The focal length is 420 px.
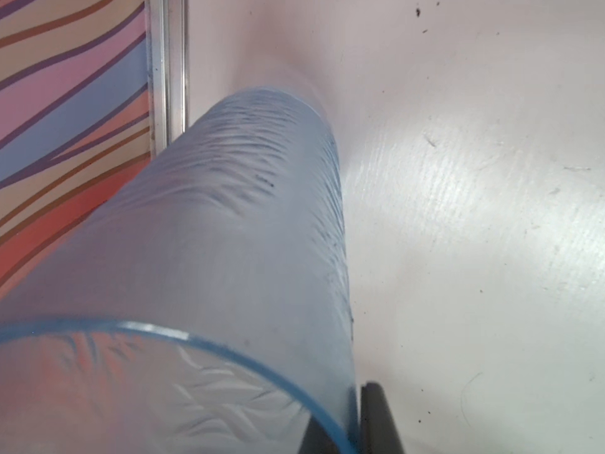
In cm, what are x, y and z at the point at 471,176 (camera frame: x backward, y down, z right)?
(-17.8, -2.1, 7.6)

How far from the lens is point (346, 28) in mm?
171

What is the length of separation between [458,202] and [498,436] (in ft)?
0.47

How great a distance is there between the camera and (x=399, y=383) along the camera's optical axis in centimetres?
25.9

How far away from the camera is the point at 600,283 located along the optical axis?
0.576 feet

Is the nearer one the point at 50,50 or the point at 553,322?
the point at 553,322

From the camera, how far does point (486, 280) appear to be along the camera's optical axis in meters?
0.20

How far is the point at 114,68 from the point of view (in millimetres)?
267

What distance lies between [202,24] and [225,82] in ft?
0.09

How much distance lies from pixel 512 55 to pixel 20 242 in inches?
10.72

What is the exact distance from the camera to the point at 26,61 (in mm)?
220

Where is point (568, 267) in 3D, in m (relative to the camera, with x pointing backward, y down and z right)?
(-0.179, 0.017, 0.120)

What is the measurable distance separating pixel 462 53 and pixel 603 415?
0.18m

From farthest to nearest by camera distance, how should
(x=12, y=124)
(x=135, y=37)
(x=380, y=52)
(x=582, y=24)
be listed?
(x=135, y=37) → (x=12, y=124) → (x=380, y=52) → (x=582, y=24)

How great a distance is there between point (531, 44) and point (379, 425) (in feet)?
0.45

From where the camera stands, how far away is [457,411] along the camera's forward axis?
24.9 cm

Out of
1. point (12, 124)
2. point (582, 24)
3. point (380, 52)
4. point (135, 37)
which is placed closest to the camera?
point (582, 24)

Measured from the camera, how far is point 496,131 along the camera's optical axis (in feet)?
0.54

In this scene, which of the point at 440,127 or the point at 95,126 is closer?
the point at 440,127

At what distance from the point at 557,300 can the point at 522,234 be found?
1.42 inches

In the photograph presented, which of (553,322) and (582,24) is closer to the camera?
(582,24)

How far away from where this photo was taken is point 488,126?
0.539ft

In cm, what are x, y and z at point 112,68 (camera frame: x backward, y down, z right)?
(-26.4, -9.3, -11.6)
